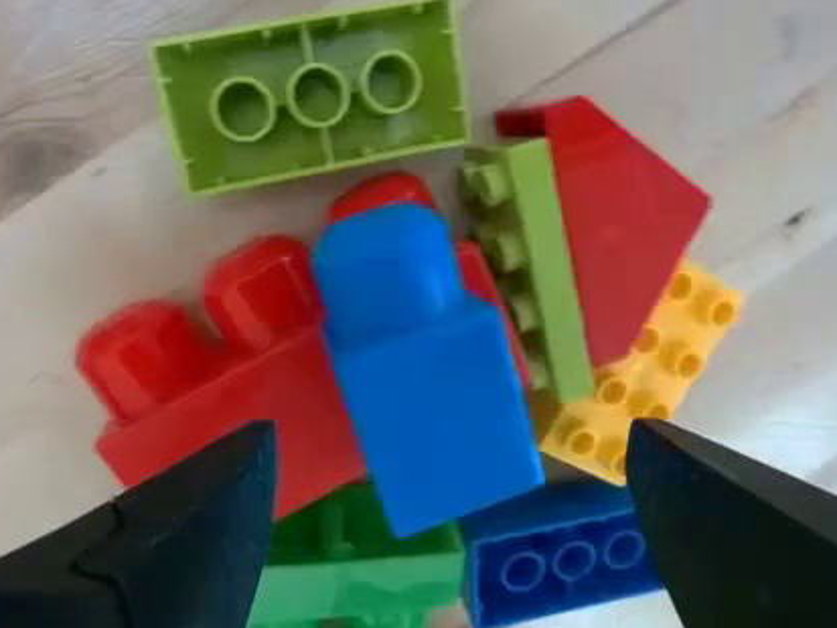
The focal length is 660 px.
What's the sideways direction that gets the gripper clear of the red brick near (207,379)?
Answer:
right
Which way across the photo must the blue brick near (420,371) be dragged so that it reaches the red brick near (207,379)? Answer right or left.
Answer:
left
